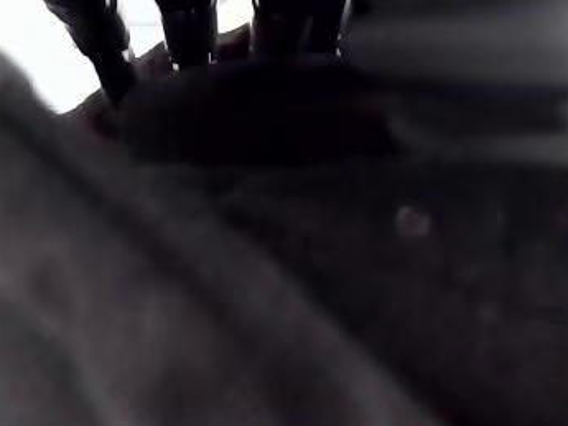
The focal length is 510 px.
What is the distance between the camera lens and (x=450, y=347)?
5.7 centimetres

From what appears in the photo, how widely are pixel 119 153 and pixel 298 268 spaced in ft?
0.09

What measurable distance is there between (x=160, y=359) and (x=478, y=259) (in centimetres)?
3.8

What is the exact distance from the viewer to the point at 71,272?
2.23 inches

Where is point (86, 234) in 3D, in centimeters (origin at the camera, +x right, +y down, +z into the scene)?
(-2.3, 0.3, 5.8)

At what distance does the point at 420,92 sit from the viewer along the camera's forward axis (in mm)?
71

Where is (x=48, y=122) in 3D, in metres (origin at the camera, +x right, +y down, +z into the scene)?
(-0.029, -0.011, 0.062)

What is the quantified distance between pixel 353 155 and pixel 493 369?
3.3cm

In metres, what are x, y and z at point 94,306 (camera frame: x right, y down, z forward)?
(-0.021, 0.011, 0.056)

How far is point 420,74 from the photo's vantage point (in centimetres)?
6.9

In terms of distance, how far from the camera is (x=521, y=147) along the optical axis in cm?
6.8

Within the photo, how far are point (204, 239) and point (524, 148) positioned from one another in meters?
0.04

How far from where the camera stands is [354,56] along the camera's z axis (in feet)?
0.24

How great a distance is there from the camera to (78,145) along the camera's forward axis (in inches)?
2.41

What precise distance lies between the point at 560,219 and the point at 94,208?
5.4 centimetres

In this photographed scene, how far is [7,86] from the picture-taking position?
62mm

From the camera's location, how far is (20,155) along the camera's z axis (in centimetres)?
6.0
